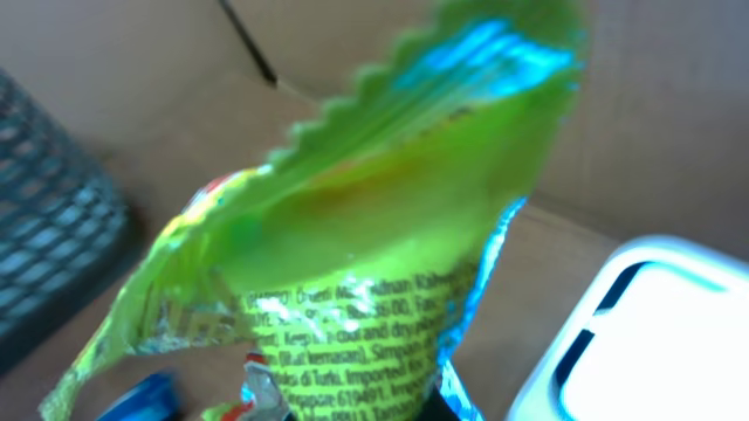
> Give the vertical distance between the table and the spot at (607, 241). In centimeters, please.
Around 0.0 cm.
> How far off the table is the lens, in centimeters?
Around 27.3 cm.
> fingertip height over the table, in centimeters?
Around 18.5 cm.
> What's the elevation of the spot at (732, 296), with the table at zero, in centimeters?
Around 8.9 cm.
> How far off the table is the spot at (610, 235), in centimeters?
Around 0.0 cm.
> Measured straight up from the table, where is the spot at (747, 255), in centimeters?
Around 2.6 cm.
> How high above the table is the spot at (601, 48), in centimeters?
Around 14.5 cm.
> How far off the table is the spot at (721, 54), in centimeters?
Around 14.9 cm.
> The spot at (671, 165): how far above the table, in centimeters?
Around 7.9 cm.
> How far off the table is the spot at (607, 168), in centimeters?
Around 5.9 cm.
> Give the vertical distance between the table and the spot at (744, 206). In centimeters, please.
Around 6.5 cm.
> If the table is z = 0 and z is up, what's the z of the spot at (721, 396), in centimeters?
Around 7.8 cm.
